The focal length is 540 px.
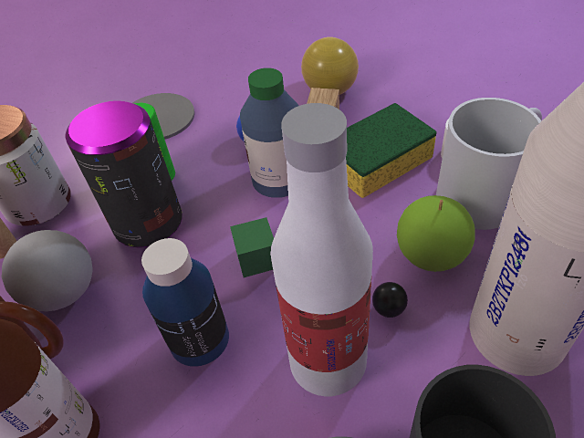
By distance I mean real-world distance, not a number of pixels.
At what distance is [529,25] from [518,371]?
1.728ft

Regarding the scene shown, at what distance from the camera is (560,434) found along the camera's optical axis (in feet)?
1.194

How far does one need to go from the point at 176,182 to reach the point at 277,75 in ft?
0.552

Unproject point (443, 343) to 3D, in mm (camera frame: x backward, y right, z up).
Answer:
(-417, 119, -98)

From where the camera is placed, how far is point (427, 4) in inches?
30.57

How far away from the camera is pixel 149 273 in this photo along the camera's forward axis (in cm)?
35.1

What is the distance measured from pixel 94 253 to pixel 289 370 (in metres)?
0.221

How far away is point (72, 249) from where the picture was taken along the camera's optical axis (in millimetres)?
442

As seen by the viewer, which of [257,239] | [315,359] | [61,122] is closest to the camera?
[315,359]

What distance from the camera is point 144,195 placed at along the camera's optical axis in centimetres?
46.1

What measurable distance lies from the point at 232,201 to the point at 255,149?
0.068 meters

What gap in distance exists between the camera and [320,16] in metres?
0.772

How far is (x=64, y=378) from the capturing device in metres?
0.356

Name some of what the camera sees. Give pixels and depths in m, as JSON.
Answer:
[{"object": "block", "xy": [254, 246], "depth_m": 0.455}, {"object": "mug", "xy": [481, 169], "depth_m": 0.438}, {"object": "ball", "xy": [46, 270], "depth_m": 0.425}]

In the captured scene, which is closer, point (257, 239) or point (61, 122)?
point (257, 239)

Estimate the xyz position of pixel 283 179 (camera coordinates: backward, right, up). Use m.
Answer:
(-0.520, -0.008, 0.038)

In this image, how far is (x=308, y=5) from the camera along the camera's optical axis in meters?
0.795

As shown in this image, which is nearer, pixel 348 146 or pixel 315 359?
pixel 315 359
